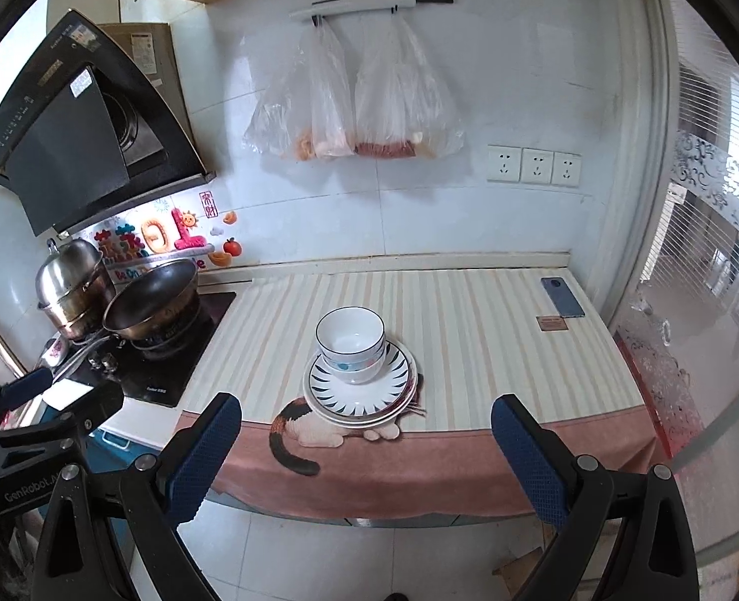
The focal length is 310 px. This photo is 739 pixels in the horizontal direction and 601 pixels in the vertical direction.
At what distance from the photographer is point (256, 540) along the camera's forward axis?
2.893 feet

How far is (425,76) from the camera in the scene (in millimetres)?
470

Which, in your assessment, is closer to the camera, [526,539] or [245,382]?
[245,382]

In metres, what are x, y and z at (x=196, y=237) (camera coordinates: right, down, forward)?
(-0.524, -0.193, 0.820)

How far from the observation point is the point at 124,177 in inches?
18.04

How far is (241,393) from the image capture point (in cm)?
56.7

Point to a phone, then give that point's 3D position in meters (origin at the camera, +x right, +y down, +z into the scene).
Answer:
[562,296], at (0.493, -0.011, 0.681)

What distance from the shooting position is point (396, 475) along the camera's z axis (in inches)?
16.62

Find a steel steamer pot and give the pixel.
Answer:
[71, 283]

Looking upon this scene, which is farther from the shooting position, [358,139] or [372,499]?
[358,139]

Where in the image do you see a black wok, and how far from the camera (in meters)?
(153,302), 0.726 meters

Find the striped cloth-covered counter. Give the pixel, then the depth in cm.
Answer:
(466, 347), 60.6 cm

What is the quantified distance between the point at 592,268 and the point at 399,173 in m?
0.58

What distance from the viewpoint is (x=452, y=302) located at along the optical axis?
2.356 ft

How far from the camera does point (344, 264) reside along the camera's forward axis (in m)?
0.84

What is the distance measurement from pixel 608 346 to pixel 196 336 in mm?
1005

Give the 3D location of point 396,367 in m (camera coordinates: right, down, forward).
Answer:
(0.048, 0.121, 0.550)

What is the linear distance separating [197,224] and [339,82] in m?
0.57

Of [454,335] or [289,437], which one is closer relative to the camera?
[289,437]

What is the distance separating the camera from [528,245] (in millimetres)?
767

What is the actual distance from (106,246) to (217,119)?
71.6 cm
